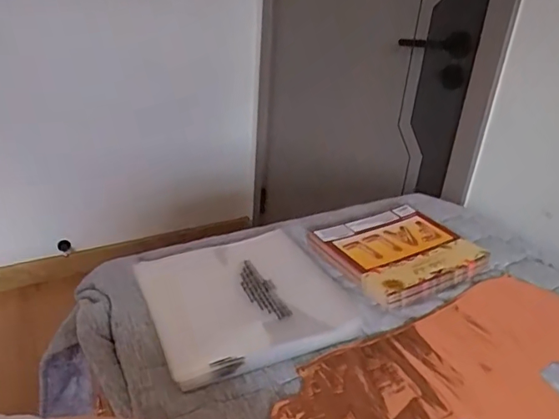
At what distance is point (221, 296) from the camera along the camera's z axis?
1.909 feet

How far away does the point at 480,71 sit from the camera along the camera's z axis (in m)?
0.985

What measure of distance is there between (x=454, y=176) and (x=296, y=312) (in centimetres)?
68.8

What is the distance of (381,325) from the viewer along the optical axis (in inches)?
22.23

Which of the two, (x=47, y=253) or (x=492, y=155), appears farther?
(x=47, y=253)

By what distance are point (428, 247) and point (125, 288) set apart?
16.18 inches

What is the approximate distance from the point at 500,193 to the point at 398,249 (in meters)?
0.458

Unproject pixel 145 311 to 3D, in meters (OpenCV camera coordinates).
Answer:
(-0.150, 0.115, 0.548)

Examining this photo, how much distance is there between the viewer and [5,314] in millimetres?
1526

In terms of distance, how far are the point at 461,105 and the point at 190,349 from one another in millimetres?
797

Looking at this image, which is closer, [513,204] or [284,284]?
[284,284]

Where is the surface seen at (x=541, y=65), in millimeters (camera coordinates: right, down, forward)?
(489, -269, 913)

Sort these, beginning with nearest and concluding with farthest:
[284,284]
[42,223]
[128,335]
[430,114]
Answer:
[128,335] → [284,284] → [430,114] → [42,223]

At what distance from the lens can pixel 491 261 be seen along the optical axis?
685mm

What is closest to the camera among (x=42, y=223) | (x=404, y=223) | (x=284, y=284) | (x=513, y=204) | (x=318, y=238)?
(x=284, y=284)

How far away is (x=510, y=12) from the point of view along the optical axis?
916 millimetres

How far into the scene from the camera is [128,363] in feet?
1.598

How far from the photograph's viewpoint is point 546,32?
894mm

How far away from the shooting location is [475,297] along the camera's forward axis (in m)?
0.597

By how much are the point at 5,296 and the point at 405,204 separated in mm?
1331

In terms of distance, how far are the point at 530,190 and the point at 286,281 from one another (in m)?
0.637

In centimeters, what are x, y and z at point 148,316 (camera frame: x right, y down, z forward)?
(-14.7, 12.0, 54.6)

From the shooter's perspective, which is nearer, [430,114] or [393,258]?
[393,258]
